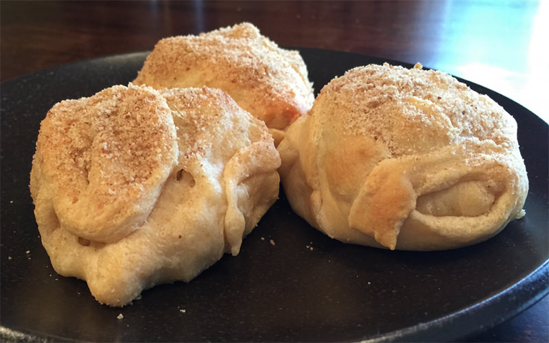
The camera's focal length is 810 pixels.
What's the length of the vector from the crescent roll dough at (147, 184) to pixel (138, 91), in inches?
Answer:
Roughly 1.4 in in a straight line.
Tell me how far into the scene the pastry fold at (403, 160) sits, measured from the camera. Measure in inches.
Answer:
Depth: 9.7 in.
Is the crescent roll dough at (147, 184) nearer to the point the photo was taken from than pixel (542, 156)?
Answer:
yes
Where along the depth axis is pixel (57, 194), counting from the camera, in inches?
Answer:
9.7 in from the camera.
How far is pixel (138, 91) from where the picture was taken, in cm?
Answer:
Estimated at 26.1 cm.
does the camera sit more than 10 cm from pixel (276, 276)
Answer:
yes
